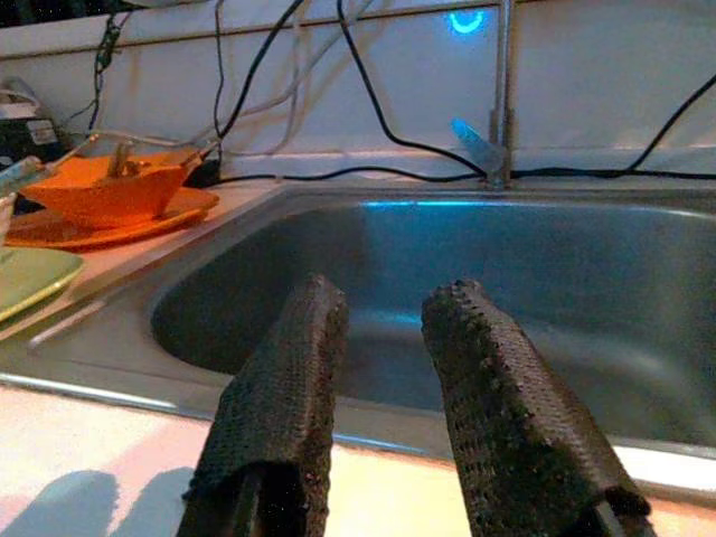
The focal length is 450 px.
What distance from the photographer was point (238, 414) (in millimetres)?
63

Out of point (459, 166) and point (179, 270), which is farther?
point (459, 166)

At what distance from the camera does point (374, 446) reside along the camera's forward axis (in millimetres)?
160

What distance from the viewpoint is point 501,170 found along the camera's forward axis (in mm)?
485

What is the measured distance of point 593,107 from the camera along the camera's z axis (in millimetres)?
495

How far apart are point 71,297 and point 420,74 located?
42.5 centimetres

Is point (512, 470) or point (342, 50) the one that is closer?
point (512, 470)

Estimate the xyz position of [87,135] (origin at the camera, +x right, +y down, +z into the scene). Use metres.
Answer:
(-0.426, -0.202, 0.705)

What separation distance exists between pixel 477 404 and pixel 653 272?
44.0 cm

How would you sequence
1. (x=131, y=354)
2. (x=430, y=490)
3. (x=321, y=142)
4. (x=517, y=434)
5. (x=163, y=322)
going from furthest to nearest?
(x=321, y=142), (x=163, y=322), (x=131, y=354), (x=430, y=490), (x=517, y=434)

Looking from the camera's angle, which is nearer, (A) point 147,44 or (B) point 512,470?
(B) point 512,470

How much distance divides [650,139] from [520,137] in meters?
0.136

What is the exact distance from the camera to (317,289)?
9.4cm

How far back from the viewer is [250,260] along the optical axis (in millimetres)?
428

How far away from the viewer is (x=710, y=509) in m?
0.131

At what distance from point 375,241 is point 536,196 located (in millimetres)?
181

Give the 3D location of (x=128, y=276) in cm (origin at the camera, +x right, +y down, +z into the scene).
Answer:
(-17.4, 1.0, 33.9)

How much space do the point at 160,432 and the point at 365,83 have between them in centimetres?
43.4

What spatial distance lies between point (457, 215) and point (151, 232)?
0.314m

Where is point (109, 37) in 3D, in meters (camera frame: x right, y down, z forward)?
(-0.327, -0.298, 0.587)

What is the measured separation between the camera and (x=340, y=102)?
0.572m

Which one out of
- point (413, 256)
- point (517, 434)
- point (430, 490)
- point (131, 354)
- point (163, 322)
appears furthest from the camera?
point (413, 256)

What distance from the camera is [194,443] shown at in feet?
0.569
